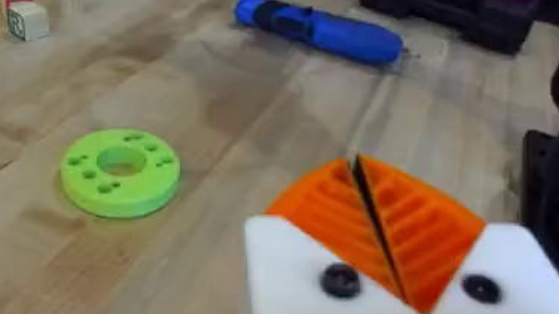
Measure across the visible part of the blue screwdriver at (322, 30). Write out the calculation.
True size: about 20.3 cm
Opposite edges: (237, 6), (400, 52)
Apparent size = sqrt((400 - 237)^2 + (52 - 6)^2) = 169 px
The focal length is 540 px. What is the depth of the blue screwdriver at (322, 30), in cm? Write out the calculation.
Distance from the camera = focal length * true size / apparent size = 540 * 20.3 / 169 = 64.9 cm
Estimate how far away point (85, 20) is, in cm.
64.1
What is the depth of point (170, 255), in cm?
36.8
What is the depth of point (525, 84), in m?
0.661
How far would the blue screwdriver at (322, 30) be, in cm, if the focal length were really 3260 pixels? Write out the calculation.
Distance from the camera = focal length * true size / apparent size = 3260 * 20.3 / 169 = 391.6 cm
